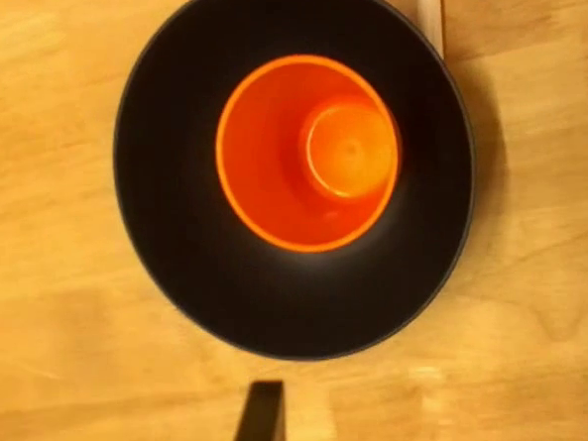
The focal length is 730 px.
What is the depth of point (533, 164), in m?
0.356
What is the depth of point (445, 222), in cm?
33.1
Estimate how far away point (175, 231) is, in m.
0.359
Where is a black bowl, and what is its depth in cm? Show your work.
Pixel: (298, 305)
Endpoints: (114, 157), (473, 174)
Apparent span = √((473 - 114)² + (174 - 157)²) = 359 px
True span ≈ 16.8 cm
Distance = focal length · true span / apparent span = 730 · 16.8 / 359 = 34.2 cm
